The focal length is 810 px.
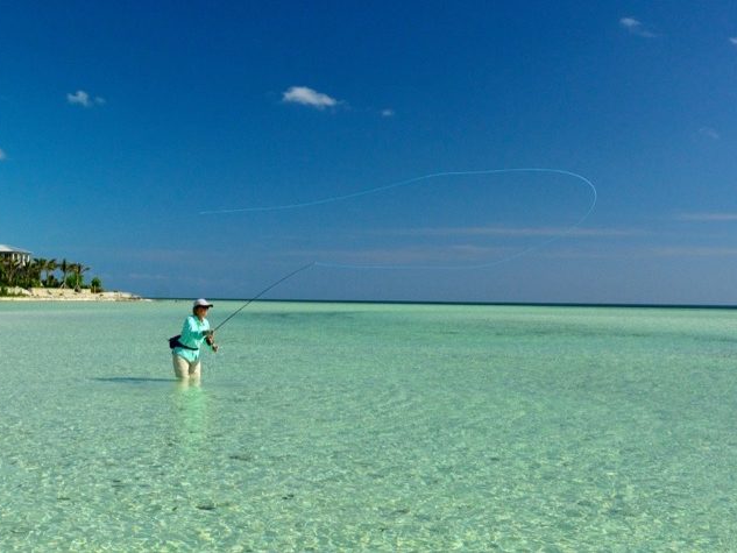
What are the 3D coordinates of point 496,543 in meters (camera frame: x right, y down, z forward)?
(0.92, 1.93, 5.89)

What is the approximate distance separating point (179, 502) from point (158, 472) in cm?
114

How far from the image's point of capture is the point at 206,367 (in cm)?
1795

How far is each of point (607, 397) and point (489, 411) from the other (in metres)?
2.84

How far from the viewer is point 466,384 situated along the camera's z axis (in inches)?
607

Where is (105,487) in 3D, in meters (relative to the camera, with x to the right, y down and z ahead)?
(-2.35, 1.89, 7.17)

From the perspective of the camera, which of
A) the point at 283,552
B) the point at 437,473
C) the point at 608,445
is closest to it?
the point at 283,552

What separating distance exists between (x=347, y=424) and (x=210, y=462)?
278 centimetres

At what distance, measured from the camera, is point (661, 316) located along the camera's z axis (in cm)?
7749

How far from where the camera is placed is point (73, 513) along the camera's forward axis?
631cm

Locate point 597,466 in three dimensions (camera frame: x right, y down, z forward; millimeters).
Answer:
(2327, 1930, 8318)

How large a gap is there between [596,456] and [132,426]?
5.59 meters

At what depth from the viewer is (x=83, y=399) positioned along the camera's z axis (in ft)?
41.1

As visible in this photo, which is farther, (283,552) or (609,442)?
(609,442)

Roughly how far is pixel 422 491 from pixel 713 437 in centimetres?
481

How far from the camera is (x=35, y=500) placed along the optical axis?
264 inches

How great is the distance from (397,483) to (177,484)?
200 cm

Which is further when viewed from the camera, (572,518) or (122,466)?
(122,466)

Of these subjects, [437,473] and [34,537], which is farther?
[437,473]

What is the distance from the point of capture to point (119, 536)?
583 centimetres

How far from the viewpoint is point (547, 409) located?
12.3 metres

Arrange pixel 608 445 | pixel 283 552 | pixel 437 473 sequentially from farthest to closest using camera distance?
pixel 608 445
pixel 437 473
pixel 283 552

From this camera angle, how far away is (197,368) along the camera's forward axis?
47.6 ft
